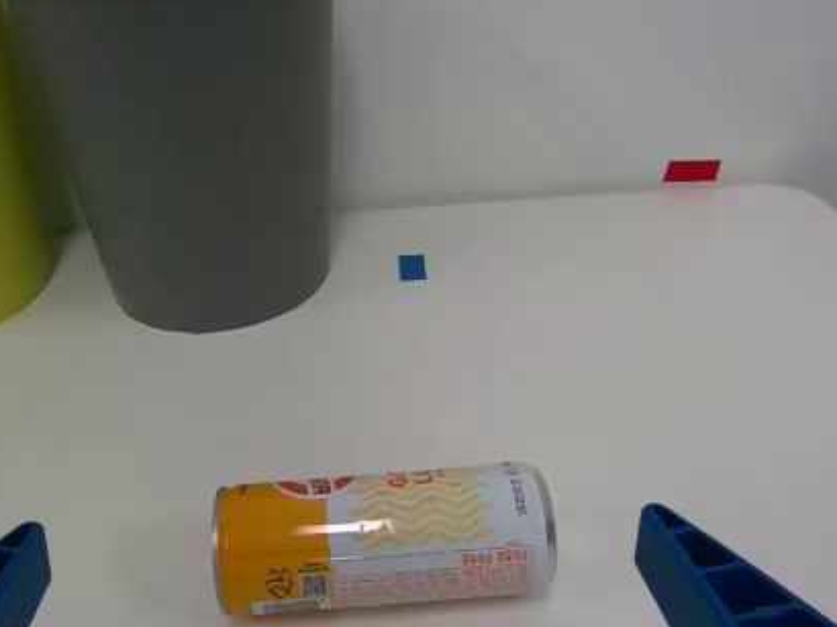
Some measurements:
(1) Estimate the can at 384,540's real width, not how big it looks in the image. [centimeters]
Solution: About 5.2cm.
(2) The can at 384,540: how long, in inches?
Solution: About 5.2in.
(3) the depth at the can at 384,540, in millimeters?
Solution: About 310mm.
